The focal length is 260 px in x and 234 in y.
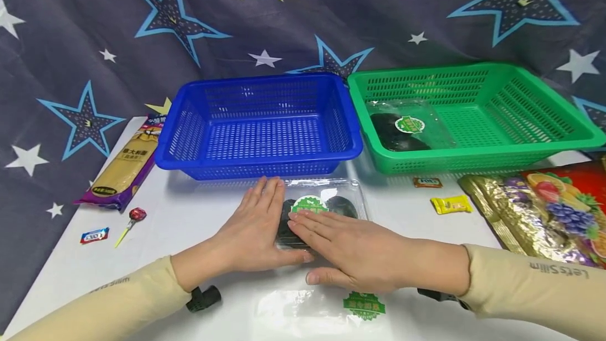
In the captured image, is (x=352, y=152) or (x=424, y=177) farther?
(x=424, y=177)

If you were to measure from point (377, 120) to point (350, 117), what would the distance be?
97mm

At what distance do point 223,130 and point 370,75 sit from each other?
35.1 cm

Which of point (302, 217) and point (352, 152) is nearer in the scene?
point (302, 217)

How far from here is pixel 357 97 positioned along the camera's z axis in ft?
1.667

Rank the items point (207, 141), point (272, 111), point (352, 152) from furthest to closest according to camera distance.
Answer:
point (272, 111)
point (207, 141)
point (352, 152)

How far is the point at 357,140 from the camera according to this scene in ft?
1.437

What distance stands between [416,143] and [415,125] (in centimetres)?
3.9

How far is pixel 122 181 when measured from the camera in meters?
0.473

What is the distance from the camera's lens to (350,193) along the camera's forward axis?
45.6cm

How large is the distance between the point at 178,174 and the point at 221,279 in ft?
0.830

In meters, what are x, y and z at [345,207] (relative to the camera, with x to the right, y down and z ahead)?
(0.065, 0.063, 0.412)

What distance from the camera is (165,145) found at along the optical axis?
433 mm

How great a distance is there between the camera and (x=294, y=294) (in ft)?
1.239

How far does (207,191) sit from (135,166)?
16.4 cm

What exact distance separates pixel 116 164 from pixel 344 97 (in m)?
0.483

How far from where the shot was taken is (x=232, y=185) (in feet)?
1.622

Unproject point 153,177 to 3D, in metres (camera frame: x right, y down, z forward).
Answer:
(-0.308, 0.016, 0.510)

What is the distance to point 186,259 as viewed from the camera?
11.43 inches

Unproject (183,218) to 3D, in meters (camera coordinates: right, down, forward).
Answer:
(-0.217, 0.097, 0.456)

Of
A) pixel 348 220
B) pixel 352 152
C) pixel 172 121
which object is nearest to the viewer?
pixel 348 220

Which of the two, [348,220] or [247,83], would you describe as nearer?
[348,220]

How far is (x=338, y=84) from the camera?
0.536 m
